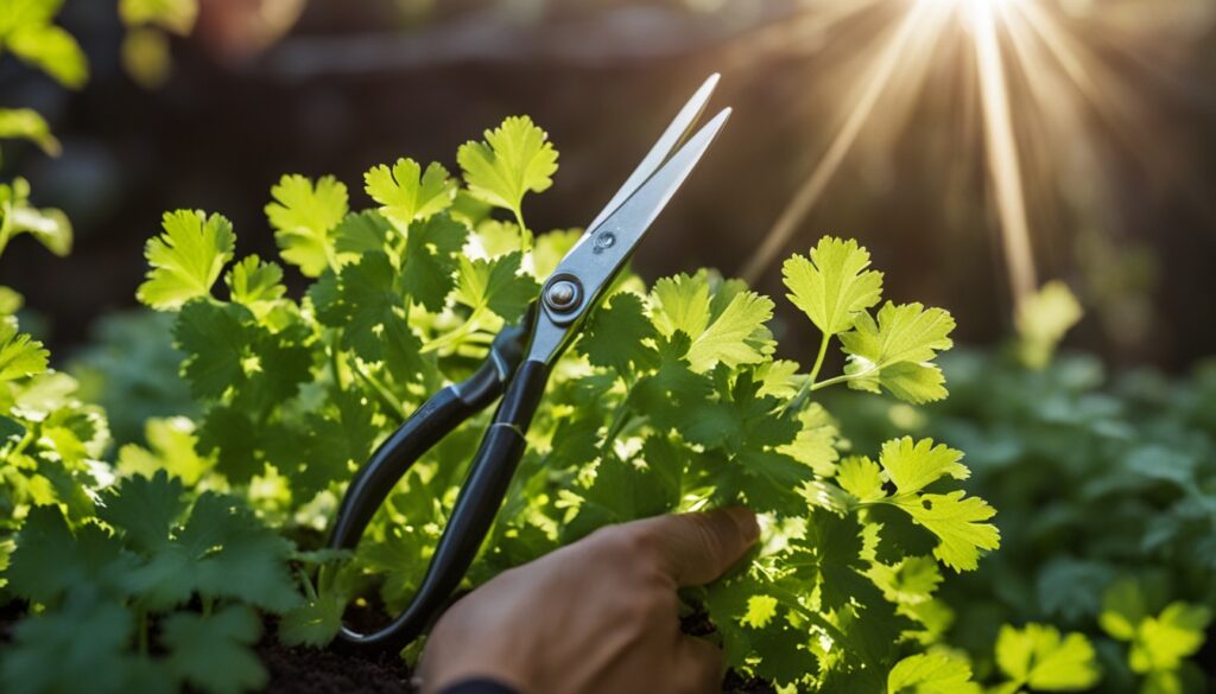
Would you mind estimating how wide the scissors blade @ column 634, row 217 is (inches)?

0.4 inches

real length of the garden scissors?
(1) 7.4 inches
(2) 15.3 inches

1

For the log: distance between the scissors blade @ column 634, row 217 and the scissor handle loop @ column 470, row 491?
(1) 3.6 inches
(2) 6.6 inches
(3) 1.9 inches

1

